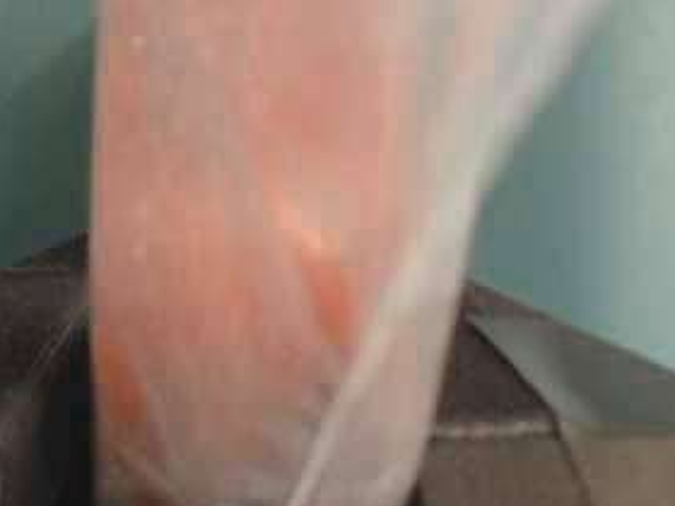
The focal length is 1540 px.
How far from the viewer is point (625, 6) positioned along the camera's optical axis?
21.4 centimetres

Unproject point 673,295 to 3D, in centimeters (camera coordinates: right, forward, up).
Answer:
(4.2, 19.6, -0.5)

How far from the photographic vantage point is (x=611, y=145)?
0.671 feet

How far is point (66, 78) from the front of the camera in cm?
19.6

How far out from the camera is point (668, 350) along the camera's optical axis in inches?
7.52

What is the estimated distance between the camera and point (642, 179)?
0.20 meters

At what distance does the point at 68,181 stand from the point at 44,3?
27 millimetres

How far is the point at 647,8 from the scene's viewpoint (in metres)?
0.21

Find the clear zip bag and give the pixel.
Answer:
(302,46)

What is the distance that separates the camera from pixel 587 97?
208 millimetres

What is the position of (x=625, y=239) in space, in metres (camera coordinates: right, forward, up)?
(0.037, 0.199, 0.002)

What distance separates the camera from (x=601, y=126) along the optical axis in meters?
0.21
